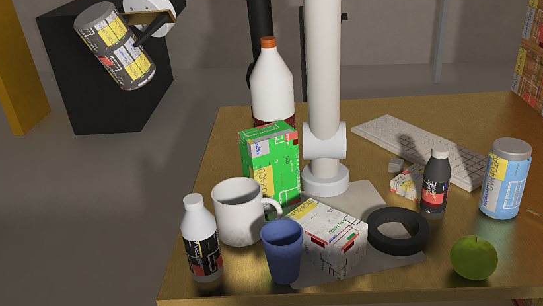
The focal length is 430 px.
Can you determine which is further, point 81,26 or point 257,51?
point 257,51

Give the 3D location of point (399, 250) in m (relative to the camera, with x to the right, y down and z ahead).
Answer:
(0.216, 0.165, 0.728)

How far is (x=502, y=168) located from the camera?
746mm

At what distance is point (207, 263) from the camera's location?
700mm

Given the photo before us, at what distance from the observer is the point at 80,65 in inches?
96.79

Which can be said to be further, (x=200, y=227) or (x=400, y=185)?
(x=400, y=185)

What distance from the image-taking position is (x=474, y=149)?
1.02 metres

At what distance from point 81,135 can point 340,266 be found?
2389mm

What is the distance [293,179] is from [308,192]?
6.8 centimetres

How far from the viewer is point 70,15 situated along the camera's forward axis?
2327 mm

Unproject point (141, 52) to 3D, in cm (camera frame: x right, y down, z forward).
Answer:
(-19.9, -15.4, 67.2)

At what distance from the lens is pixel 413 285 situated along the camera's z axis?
678 mm

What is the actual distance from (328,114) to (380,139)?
31.5cm

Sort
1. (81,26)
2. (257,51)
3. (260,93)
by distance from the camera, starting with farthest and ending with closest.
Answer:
(257,51), (260,93), (81,26)

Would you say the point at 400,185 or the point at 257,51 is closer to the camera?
the point at 400,185

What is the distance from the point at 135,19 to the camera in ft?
2.35

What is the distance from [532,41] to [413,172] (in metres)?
0.60

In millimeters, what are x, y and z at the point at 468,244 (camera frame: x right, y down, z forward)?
(301, 141, 660)

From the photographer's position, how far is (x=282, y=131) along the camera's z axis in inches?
32.00

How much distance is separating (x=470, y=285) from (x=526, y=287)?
85 millimetres

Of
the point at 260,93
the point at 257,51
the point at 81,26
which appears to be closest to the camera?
the point at 81,26

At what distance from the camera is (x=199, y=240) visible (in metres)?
0.67

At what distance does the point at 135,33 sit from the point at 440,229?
2343 mm
